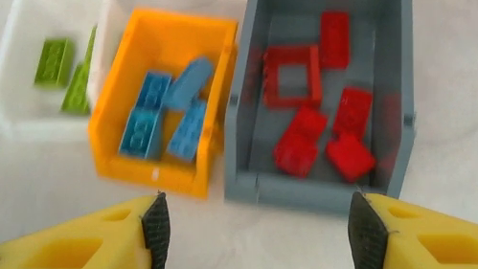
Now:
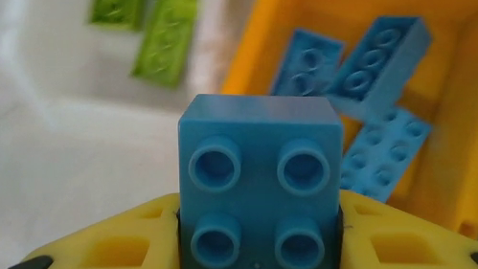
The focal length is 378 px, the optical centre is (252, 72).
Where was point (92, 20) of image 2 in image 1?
[37, 80]
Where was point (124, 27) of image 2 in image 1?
[56, 83]
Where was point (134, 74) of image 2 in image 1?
[63, 109]
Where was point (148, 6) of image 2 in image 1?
[71, 72]
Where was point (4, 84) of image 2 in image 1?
out of view
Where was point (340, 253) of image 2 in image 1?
on the gripper
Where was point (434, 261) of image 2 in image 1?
on the gripper
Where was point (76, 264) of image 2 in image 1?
on the gripper
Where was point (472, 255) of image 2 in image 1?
on the gripper
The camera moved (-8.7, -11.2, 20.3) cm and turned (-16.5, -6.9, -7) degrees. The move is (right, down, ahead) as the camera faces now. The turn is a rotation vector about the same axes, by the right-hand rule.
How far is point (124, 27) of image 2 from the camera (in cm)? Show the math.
Match in image 1: (56, 83)
Lens distortion: small
Corrected for the turn = (56, 83) rotated by (16.5, 6.9, 7) degrees = (111, -47)
Disparity in y = -47 − 27 = -74 px
Pixels from centre = -47 − 72 = -119 px
Depth = (focal length × move down − pixels from centre × move ahead) / disparity = (378 × (-11.2) − (-119) × 20.3) / (-74) = (-4233.6 − (-2415.7)) / (-74) = -1817.9 / (-74) = 24.6 cm
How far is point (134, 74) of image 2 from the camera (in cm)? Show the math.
Match in image 1: (63, 109)
Lens distortion: small
Corrected for the turn = (63, 109) rotated by (16.5, 6.9, 7) degrees = (117, -20)
Disparity in y = -20 − 74 = -94 px
Pixels from centre = -20 − 72 = -92 px
Depth = (focal length × move down − pixels from centre × move ahead) / disparity = (378 × (-11.2) − (-92) × 20.3) / (-94) = (-4233.6 − (-1867.6)) / (-94) = -2366 / (-94) = 25.2 cm
